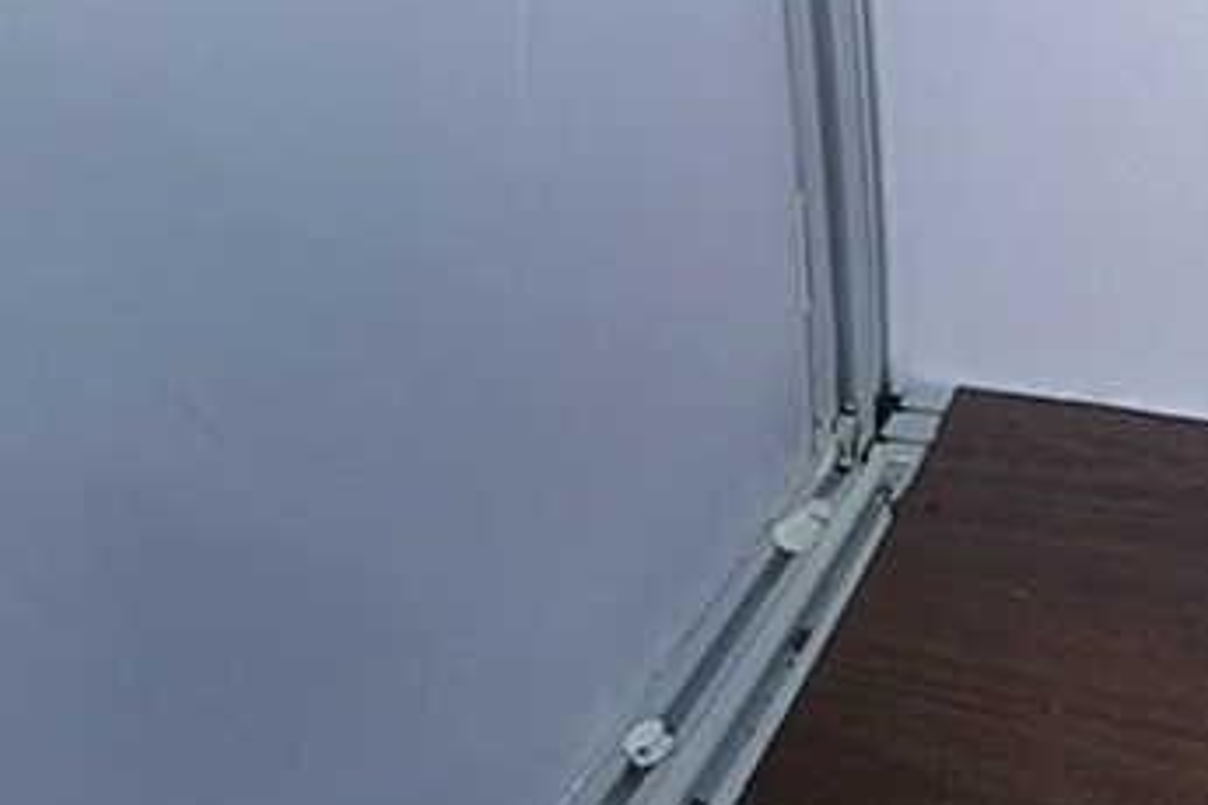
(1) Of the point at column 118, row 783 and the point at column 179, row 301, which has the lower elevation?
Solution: The point at column 118, row 783
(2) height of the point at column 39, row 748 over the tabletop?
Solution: 109 millimetres
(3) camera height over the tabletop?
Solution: 234 millimetres
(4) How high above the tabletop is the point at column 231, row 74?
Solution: 208 millimetres
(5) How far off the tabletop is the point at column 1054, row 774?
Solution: 0 millimetres
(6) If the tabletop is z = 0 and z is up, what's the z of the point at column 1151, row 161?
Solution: 104 millimetres
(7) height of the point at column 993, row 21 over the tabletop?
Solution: 159 millimetres
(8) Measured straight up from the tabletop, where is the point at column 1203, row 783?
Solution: 0 millimetres
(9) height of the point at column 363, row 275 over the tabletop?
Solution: 153 millimetres
